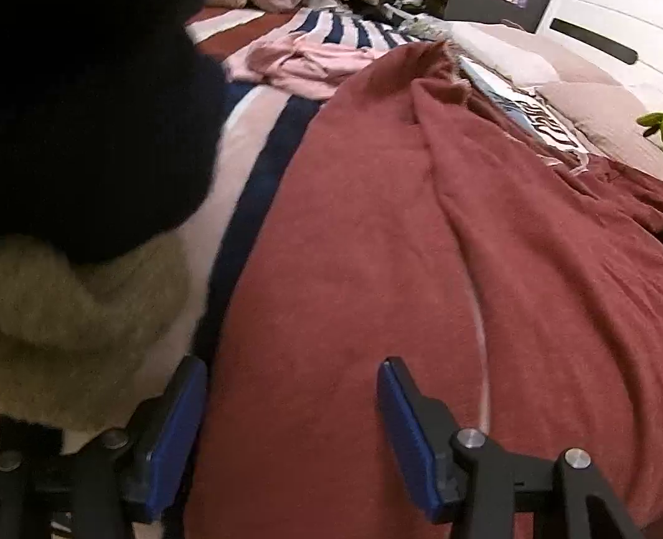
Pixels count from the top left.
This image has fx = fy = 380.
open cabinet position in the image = open cabinet not visible
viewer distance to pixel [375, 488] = 98 millimeters
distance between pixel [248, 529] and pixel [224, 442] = 28 millimeters
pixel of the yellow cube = not visible
